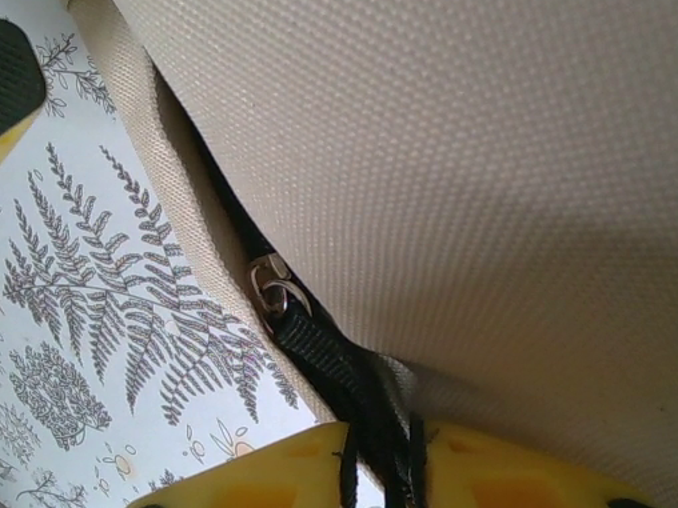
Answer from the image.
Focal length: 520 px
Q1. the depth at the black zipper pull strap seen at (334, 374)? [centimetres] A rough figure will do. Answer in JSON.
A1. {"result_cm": 9}

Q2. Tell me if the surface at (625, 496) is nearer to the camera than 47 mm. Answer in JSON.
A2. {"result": false}

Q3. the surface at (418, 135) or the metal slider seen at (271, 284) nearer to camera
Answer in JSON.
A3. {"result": "surface at (418, 135)"}

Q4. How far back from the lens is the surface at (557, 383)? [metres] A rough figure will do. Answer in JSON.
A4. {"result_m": 0.08}

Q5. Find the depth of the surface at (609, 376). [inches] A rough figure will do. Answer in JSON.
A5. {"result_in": 3}

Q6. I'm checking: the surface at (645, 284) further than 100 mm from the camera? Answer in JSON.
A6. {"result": false}

